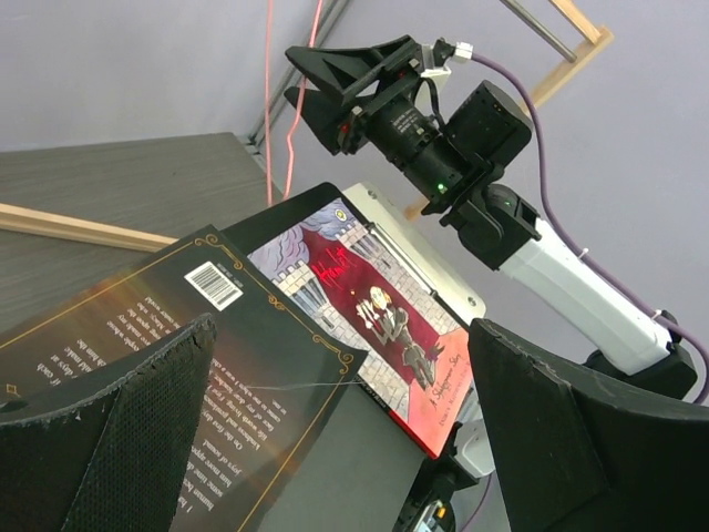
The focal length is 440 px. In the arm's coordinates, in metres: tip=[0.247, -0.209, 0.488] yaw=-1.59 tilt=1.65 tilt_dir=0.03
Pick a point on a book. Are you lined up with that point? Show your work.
Book: at (326, 261)
Going straight down, the gripper lands at: (224, 438)
Gap right in the picture ~ 0.053 m
Gap up in the picture ~ 0.161 m
Picture right, in the arm's axes = (cos(yaw), sin(yaw)) = (cos(-1.59), sin(-1.59)) = (-0.019, -1.000)
Picture up, in the arm's axes = (-sin(yaw), cos(yaw)) = (1.000, -0.019)
Move = gap right * picture right + gap up * picture up = 0.053 * (-0.019, -1.000) + 0.161 * (1.000, -0.019) = (0.160, -0.056) m
Target = tip + move = (0.247, -0.209) + (0.160, -0.056) = (0.407, -0.265) m
Distance to move = sqrt(0.160**2 + (-0.056)**2) = 0.170 m
Lined up (within 0.02 m)? 0.170 >= 0.02, so no
